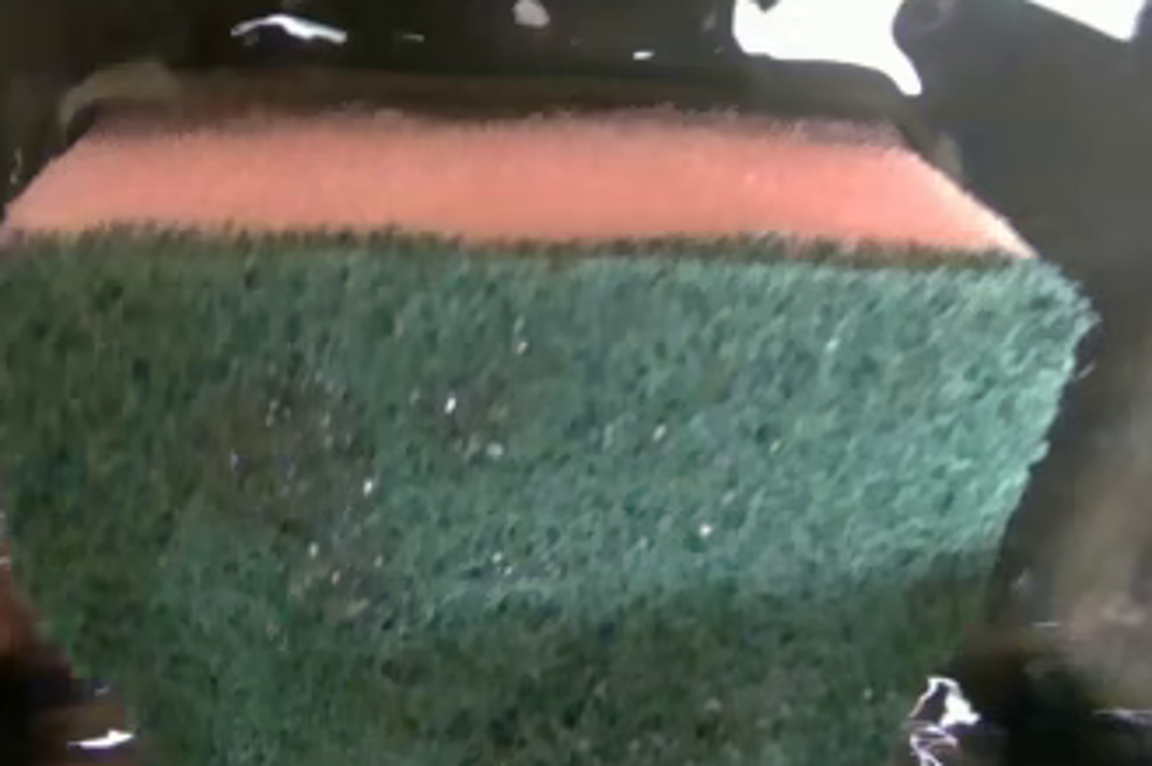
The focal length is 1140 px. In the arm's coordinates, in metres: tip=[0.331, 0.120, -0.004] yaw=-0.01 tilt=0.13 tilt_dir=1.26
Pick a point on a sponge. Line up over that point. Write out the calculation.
Sponge: pixel (516, 543)
Going straight down, the gripper lands at: (506, 705)
Gap right in the image ≈ 0.000 m
Gap up in the image ≈ 0.027 m
Image right, in the arm's axes = (cos(yaw), sin(yaw)) = (cos(-0.01), sin(-0.01)) = (1.000, -0.010)
Image up, in the arm's axes = (-sin(yaw), cos(yaw)) = (0.010, 1.000)
Move = gap right · image right + gap up · image up = 0.000 · (1.000, -0.010) + 0.027 · (0.010, 1.000) = (0.000, 0.027) m
Goal = tip + move = (0.331, 0.120) + (0.000, 0.027) = (0.331, 0.147) m
Length of the move = √(0.000² + 0.027²) = 0.027 m
Lined up already (within 0.02 m)? 0.027 ≥ 0.02, so no
